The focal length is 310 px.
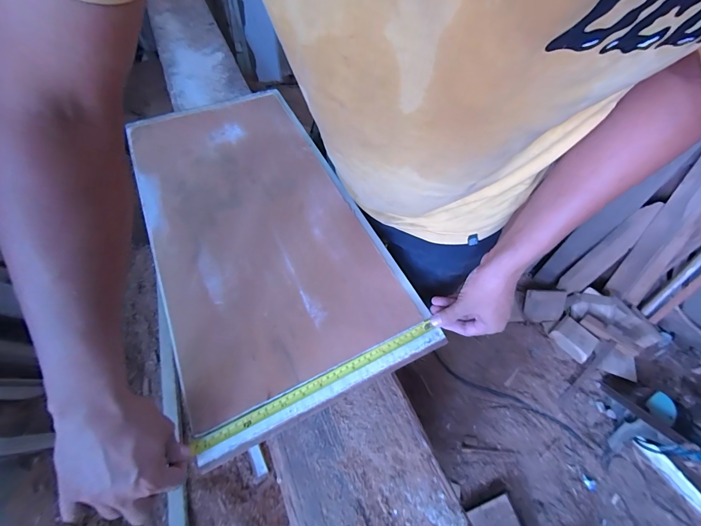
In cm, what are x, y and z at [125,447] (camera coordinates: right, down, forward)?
(-21.0, 17.2, 28.9)

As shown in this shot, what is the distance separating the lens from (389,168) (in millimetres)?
307

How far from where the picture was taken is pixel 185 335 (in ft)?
1.500

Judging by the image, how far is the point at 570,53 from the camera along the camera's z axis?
168 mm

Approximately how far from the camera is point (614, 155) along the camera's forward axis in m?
0.320

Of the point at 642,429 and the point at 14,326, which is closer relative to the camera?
the point at 14,326

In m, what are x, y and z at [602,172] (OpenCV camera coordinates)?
(0.268, -0.096, 0.331)

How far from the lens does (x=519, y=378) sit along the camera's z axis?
1115mm

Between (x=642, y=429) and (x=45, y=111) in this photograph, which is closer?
(x=45, y=111)

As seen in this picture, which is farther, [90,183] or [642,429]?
[642,429]

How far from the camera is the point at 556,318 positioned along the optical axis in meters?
1.207

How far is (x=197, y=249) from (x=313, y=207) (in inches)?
8.61

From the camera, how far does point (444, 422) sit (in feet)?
3.441

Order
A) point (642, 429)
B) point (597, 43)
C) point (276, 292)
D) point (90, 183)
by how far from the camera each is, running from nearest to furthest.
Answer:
point (597, 43) → point (90, 183) → point (276, 292) → point (642, 429)

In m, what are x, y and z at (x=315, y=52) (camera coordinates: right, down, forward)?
(-0.025, -0.150, 0.221)

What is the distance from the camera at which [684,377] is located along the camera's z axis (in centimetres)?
112.1

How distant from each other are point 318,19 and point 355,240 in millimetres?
372

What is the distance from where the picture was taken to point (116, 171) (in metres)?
0.272

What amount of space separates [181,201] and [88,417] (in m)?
0.420

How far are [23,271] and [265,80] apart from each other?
2189 millimetres

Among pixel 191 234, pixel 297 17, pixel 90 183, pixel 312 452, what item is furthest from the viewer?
pixel 191 234

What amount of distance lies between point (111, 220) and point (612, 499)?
4.609ft

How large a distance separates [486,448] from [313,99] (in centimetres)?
113.4
